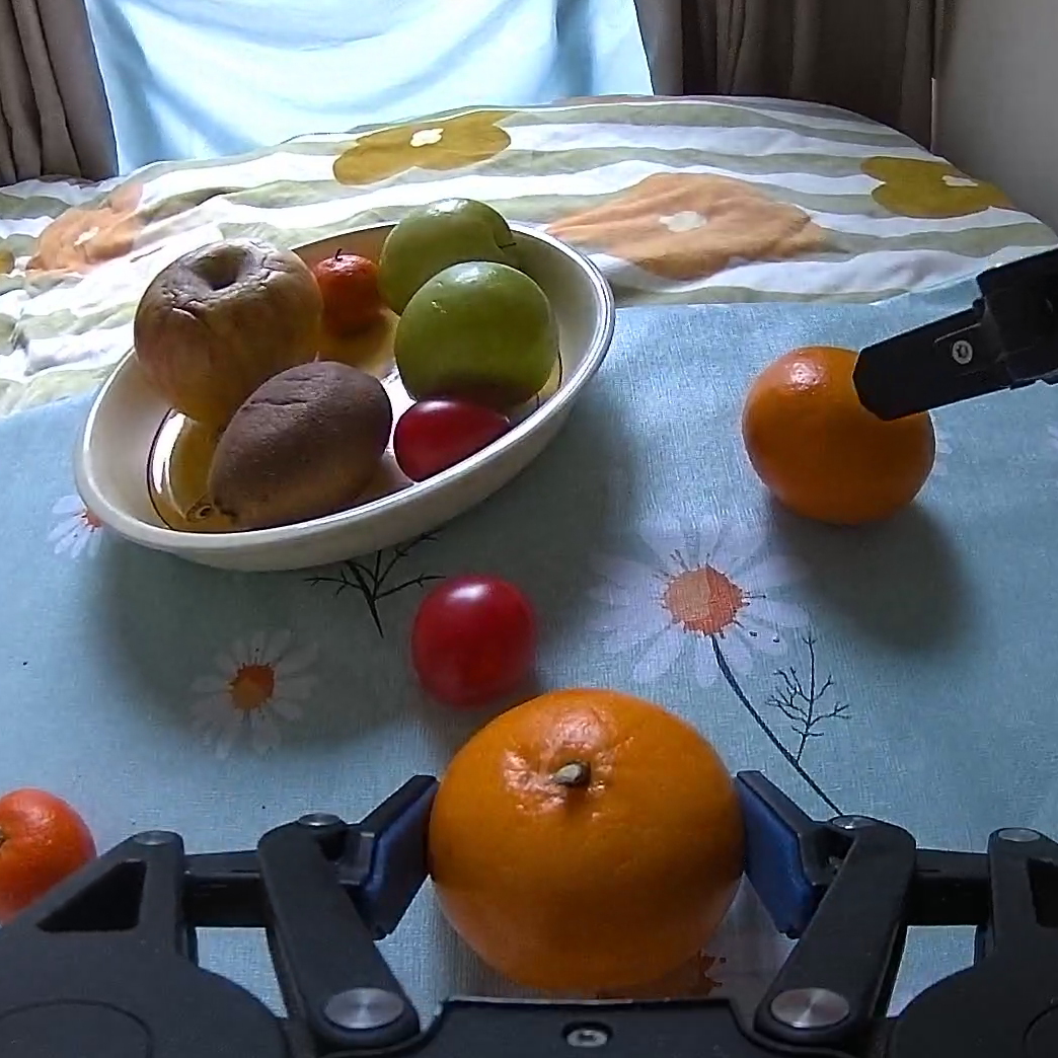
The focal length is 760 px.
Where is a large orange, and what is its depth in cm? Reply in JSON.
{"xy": [585, 840], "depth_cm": 11.3}
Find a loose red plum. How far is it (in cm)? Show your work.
Location: (472, 636)
Edges: (473, 575), (473, 708)
Size in pixels = 708 - 575 = 133 px
Real size: about 3.3 cm
Distance from the camera = focal length * real size / size in pixels = 760 * 3.3 / 133 = 18.9 cm
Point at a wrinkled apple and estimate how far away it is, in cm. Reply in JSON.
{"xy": [225, 326], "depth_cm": 21.6}
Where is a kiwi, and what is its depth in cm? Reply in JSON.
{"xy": [299, 445], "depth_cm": 20.3}
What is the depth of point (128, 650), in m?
0.21
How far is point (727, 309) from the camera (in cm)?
29.8
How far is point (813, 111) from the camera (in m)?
1.01
